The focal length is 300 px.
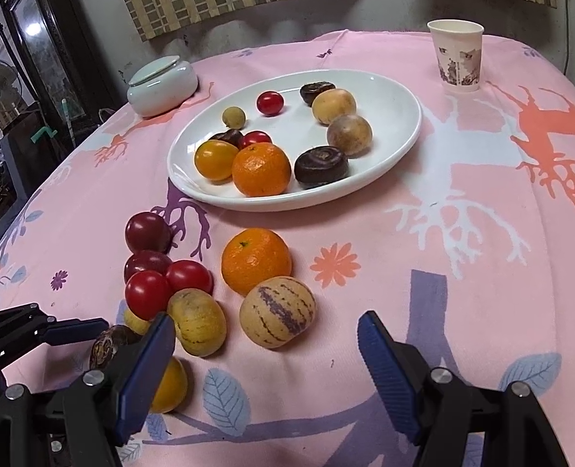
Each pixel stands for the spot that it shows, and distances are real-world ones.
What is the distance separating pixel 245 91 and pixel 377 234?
0.888 ft

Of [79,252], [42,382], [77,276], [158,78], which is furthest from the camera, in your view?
[158,78]

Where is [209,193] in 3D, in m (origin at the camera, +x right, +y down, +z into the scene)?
(-0.068, -0.036, 0.257)

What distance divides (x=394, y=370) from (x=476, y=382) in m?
0.084

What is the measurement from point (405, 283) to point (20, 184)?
2167 mm

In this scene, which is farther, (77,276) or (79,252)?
(79,252)

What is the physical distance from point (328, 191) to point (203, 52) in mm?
1194

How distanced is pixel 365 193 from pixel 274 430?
0.176 metres

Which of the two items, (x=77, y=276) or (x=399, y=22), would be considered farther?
(x=399, y=22)

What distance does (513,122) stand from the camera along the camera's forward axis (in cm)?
23.0

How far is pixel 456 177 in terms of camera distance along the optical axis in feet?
0.691

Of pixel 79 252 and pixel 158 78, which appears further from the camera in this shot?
pixel 158 78

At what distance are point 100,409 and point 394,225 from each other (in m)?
0.195

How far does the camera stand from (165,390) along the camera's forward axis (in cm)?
13.4

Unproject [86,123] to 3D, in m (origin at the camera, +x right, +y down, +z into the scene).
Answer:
(-1.052, -0.593, 1.251)

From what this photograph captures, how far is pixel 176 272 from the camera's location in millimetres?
187

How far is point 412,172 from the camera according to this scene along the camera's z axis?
0.752ft

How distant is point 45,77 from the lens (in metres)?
1.087

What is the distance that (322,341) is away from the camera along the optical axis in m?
0.161

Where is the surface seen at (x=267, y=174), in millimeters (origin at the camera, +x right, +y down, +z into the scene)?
(-14, -43, 217)

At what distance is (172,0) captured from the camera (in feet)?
2.638

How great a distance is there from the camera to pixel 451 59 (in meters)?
0.269

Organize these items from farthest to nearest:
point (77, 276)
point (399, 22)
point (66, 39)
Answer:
point (66, 39), point (399, 22), point (77, 276)
